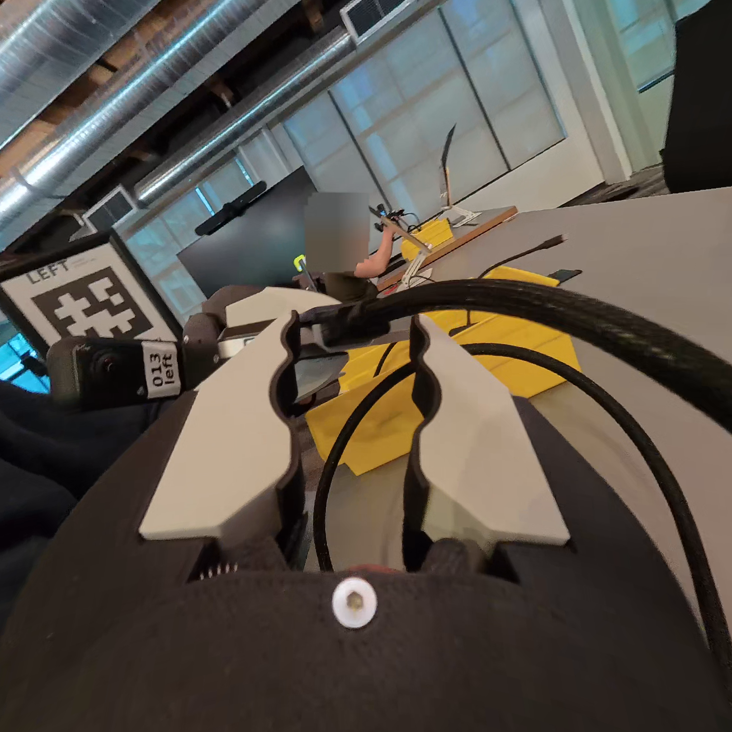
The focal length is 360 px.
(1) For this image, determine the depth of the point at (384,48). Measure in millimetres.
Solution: 4268 millimetres
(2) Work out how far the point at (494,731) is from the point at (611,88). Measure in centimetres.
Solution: 573.1 centimetres
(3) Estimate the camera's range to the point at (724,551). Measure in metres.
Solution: 0.193 metres
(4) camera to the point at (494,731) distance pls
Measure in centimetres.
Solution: 4.2 centimetres
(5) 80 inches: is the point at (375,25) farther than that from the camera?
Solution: yes
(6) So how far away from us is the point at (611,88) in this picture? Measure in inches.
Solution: 158.4 inches
